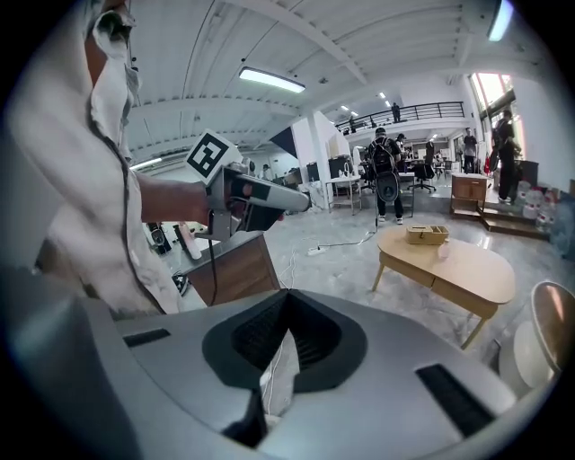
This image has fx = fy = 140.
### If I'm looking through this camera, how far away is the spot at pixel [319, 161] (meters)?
3.42 metres

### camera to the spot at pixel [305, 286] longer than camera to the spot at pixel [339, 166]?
no

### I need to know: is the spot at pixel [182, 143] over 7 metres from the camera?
no

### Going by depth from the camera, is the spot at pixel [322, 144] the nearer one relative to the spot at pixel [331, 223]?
no

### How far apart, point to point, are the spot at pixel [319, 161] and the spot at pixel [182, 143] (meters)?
3.86 metres

